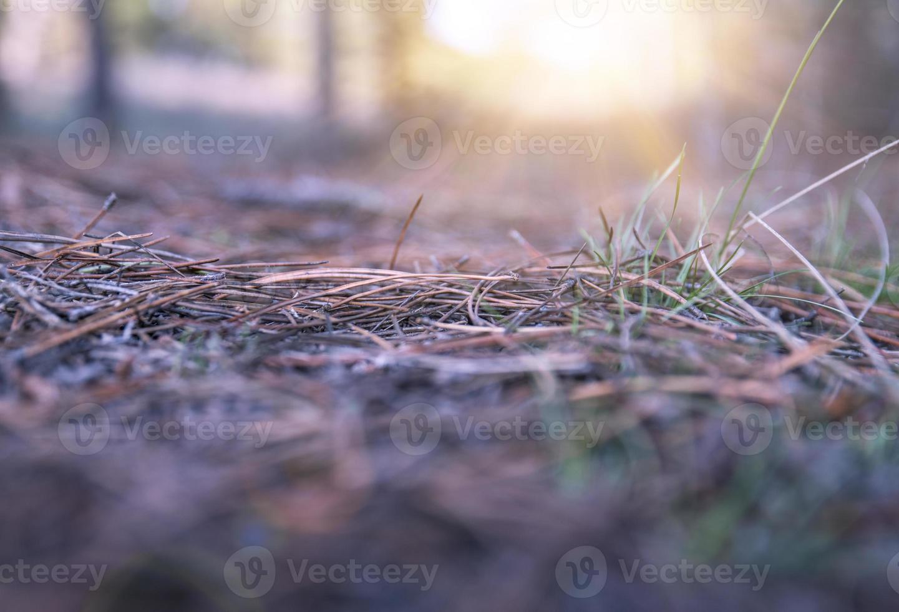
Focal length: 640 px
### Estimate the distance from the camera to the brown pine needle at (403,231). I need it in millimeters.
I'd estimate 233 mm.

